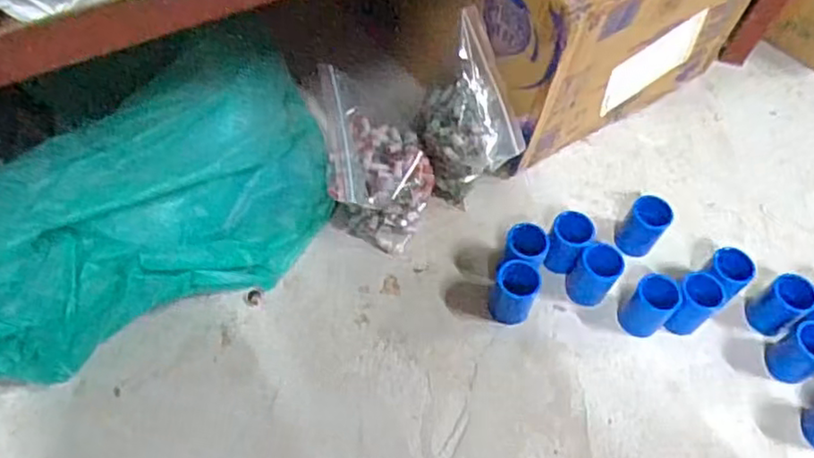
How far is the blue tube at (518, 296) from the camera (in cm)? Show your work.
Edges: (524, 260), (503, 324)
True size: about 6.1 cm
Size in pixels = sqrt((524 - 503)^2 + (324 - 260)^2) = 67 px
Focal length: about 670 px
Depth = focal length * true size / size in pixels = 670 * 6.1 / 67 = 61.0 cm
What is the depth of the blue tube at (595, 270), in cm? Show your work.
Edges: (614, 246), (572, 301)
True size: about 6.4 cm
Size in pixels = sqrt((614 - 572)^2 + (301 - 246)^2) = 69 px
Depth = focal length * true size / size in pixels = 670 * 6.4 / 69 = 62.1 cm
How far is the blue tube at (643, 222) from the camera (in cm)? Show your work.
Edges: (661, 198), (626, 255)
True size: about 6.5 cm
Size in pixels = sqrt((661 - 626)^2 + (255 - 198)^2) = 67 px
Depth = focal length * true size / size in pixels = 670 * 6.5 / 67 = 65.0 cm
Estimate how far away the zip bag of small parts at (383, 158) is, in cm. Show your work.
Edges: (370, 85), (387, 252)
True size: about 15.8 cm
Size in pixels = sqrt((387 - 370)^2 + (252 - 85)^2) = 168 px
Depth = focal length * true size / size in pixels = 670 * 15.8 / 168 = 63.0 cm
